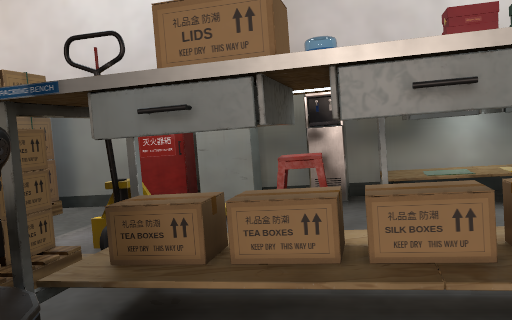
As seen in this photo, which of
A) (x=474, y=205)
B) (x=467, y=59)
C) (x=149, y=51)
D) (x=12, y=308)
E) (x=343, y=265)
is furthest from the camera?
(x=149, y=51)

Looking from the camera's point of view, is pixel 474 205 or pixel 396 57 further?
pixel 474 205

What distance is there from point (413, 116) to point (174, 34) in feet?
7.615

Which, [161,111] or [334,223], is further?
[334,223]

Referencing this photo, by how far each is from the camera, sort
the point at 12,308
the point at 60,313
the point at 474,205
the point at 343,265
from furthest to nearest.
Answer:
the point at 60,313 → the point at 343,265 → the point at 474,205 → the point at 12,308

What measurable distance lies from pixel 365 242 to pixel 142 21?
362.6 cm

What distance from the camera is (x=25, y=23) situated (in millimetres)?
4767

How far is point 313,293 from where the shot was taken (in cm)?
174.4

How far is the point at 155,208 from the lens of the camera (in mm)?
1474

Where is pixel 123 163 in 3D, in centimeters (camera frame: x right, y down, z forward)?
(-133.3, 3.5, 461.9)

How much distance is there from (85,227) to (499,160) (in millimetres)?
3387

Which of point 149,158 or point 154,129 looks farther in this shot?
point 149,158

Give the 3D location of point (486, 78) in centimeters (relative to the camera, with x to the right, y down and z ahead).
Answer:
(48.9, -17.3, 97.4)

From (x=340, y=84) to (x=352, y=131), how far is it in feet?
10.151

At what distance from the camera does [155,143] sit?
423.5cm

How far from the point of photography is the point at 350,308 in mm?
1573

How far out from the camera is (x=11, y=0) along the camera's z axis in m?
4.787

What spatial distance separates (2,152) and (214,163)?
3.059m

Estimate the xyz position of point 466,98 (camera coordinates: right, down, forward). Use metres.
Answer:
(0.452, -0.132, 0.986)

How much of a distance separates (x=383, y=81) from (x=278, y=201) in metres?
0.512

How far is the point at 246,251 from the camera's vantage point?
1.412 meters

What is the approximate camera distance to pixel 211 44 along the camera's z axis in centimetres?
123.5

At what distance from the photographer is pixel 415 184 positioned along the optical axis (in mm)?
1470
